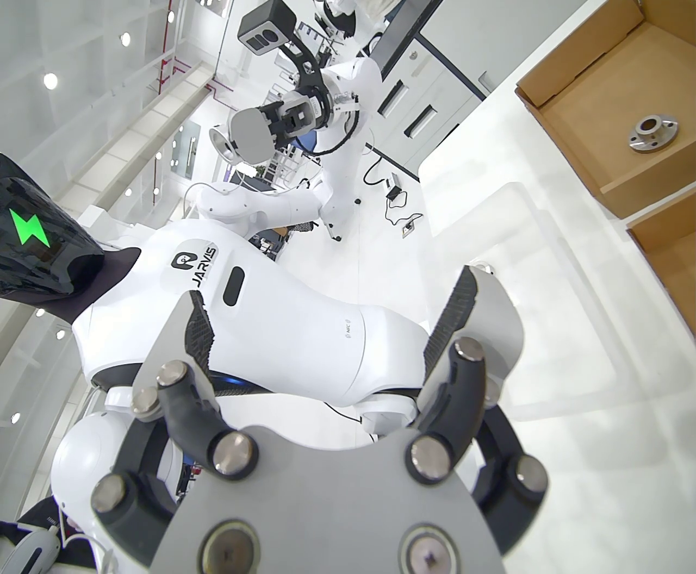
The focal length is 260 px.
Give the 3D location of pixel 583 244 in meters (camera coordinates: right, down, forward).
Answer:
(0.349, -0.049, 0.337)

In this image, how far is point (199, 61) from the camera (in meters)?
5.188

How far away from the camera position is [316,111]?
1.171ft

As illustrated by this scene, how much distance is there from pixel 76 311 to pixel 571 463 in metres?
0.688

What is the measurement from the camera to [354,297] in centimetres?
236.7

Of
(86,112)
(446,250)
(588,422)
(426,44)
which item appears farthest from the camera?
(86,112)

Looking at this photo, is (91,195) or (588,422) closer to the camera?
(588,422)

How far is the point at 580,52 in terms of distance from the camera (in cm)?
38.4

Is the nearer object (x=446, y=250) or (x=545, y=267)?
(x=545, y=267)

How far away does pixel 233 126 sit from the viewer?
0.974 ft

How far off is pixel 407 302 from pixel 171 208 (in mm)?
5718

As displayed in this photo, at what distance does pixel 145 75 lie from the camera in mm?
4700

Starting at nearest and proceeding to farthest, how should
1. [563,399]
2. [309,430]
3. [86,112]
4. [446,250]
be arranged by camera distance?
1. [563,399]
2. [446,250]
3. [309,430]
4. [86,112]

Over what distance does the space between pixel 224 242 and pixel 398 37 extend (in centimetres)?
84.2

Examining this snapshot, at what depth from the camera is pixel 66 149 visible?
3773 mm

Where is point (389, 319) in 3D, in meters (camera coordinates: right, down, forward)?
(0.114, 0.085, 0.543)

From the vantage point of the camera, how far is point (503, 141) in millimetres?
523

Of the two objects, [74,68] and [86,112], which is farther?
[86,112]

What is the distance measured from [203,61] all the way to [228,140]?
7.051 meters

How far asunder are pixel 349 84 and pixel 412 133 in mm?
638

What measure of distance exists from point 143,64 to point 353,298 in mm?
5998

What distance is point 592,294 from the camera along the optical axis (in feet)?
1.015

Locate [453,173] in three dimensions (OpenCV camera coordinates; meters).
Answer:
(0.297, -0.262, 0.629)
